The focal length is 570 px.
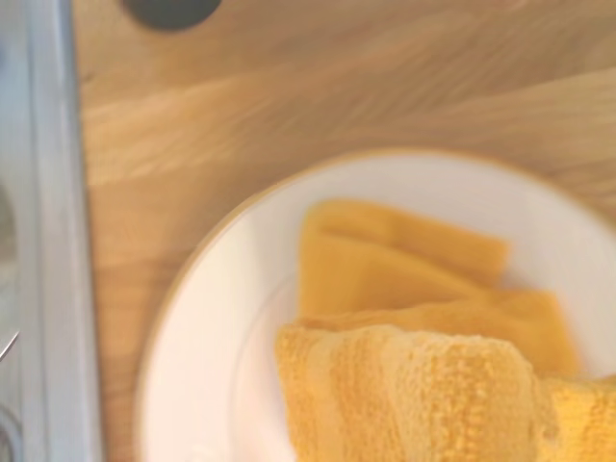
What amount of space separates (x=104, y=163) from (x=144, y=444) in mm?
162

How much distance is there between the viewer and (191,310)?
298 mm

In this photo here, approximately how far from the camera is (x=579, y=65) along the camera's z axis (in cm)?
32.3

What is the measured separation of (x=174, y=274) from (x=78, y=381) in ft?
0.239

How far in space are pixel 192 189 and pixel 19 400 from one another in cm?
14.4

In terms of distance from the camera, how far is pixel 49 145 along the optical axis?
0.349 meters

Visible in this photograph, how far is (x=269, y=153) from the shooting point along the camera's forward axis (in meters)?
0.332

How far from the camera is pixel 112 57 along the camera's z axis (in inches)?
14.38

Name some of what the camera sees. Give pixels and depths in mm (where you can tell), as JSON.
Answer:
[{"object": "white plate", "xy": [218, 319], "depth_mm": 295}, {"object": "orange cloth", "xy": [414, 384]}]

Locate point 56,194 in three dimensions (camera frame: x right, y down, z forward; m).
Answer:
(-0.151, -0.023, 0.339)

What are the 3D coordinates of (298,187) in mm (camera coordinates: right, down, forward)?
(-9, -26, 314)

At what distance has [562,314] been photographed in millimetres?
277

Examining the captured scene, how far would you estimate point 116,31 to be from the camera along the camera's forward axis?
370 millimetres

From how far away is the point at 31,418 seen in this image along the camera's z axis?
0.301 meters

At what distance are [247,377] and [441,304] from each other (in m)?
0.102
